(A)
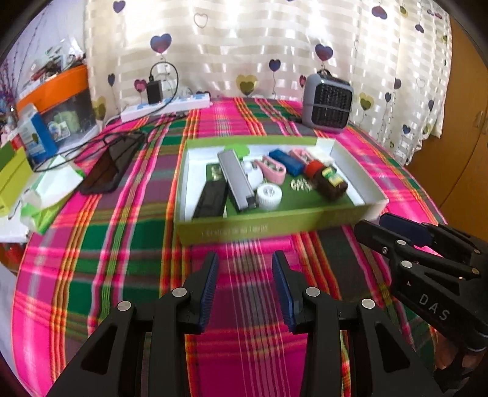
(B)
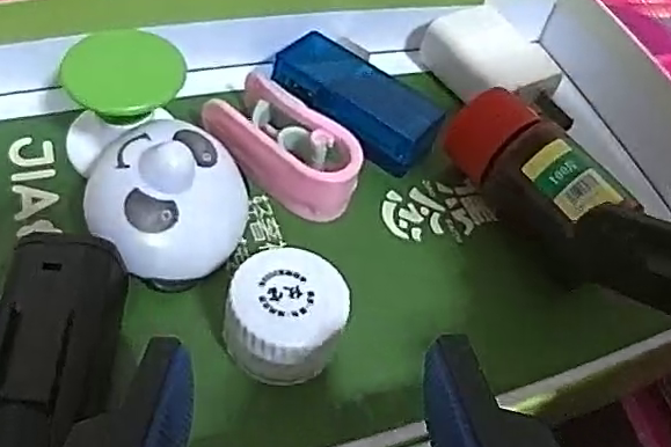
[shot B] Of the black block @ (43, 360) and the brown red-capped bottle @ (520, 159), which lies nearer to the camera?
the black block
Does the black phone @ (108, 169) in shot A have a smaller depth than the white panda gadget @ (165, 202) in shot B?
no
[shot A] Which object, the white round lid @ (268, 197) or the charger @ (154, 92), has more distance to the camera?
the charger
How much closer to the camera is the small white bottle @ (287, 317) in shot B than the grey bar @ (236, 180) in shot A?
5.2 centimetres
